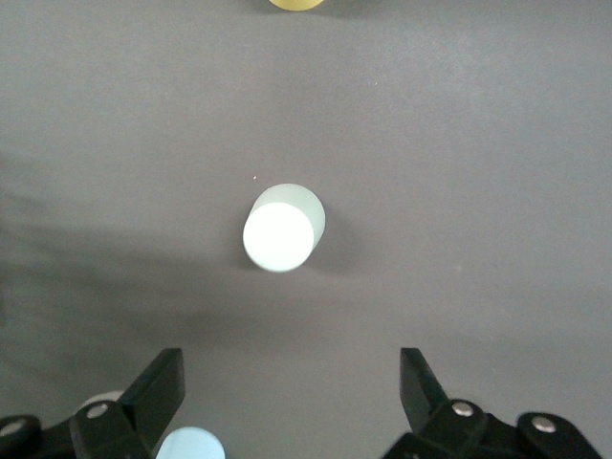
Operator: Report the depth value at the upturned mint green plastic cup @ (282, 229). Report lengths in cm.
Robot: 29.0 centimetres.
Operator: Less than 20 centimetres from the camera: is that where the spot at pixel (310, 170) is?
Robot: No.
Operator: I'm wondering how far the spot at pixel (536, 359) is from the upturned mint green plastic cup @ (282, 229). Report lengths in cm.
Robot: 31.7 centimetres.
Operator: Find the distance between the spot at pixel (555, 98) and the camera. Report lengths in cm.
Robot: 34.8 centimetres.
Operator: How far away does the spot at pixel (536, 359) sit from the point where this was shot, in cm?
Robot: 39.4 centimetres.
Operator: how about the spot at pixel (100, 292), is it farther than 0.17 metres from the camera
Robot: Yes.
